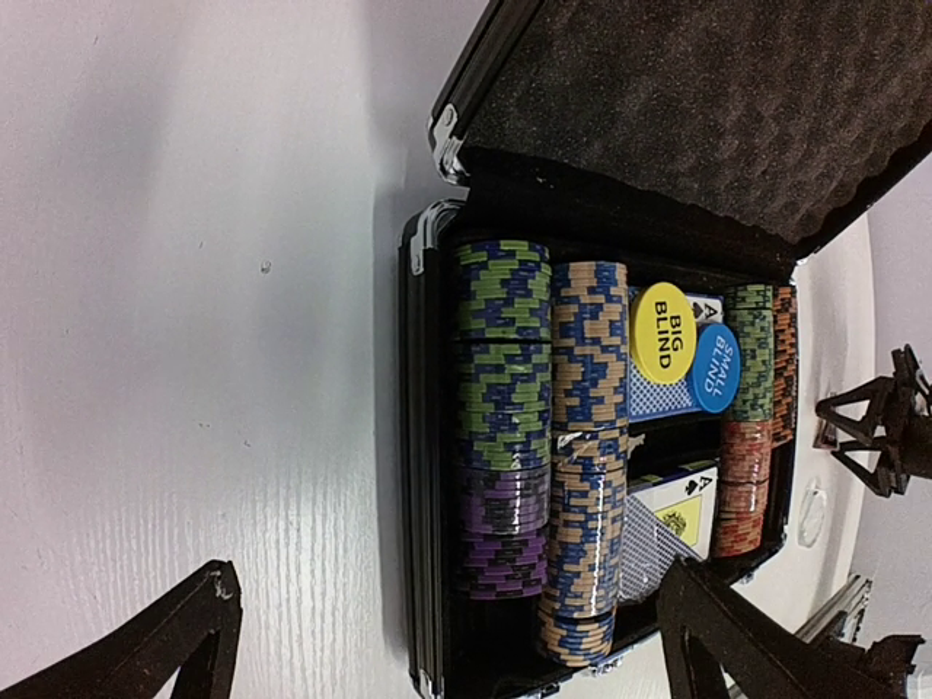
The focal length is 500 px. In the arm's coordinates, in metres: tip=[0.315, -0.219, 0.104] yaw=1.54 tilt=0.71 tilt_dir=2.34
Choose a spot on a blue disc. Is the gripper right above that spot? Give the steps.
Blue disc: at (715, 367)
Spot straight below the gripper: (315, 488)
Gap right in the image ≈ 0.203 m
Gap up in the image ≈ 0.045 m
Image right, in the arm's axes = (cos(yaw), sin(yaw)) = (cos(1.54), sin(1.54)) = (0.031, 1.000)
Image up, in the arm's axes = (-sin(yaw), cos(yaw)) = (-1.000, 0.031)
Move = gap right * image right + gap up * image up = 0.203 * (0.031, 1.000) + 0.045 * (-1.000, 0.031) = (-0.039, 0.204) m
New position = tip + move = (0.315, -0.219) + (-0.039, 0.204) = (0.276, -0.015) m
Length of the move = sqrt((-0.039)^2 + 0.204^2) = 0.208 m
Lined up (within 0.02 m)? 0.208 >= 0.02, so no
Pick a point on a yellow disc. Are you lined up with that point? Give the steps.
Yellow disc: at (661, 331)
Spot straight below the gripper: (315, 488)
Gap right in the image ≈ 0.153 m
Gap up in the image ≈ 0.064 m
Image right, in the arm's axes = (cos(yaw), sin(yaw)) = (cos(1.54), sin(1.54)) = (0.031, 1.000)
Image up, in the arm's axes = (-sin(yaw), cos(yaw)) = (-1.000, 0.031)
Move = gap right * image right + gap up * image up = 0.153 * (0.031, 1.000) + 0.064 * (-1.000, 0.031) = (-0.059, 0.155) m
New position = tip + move = (0.315, -0.219) + (-0.059, 0.155) = (0.256, -0.064) m
Length of the move = sqrt((-0.059)^2 + 0.155^2) = 0.166 m
Lined up (within 0.02 m)? 0.166 >= 0.02, so no
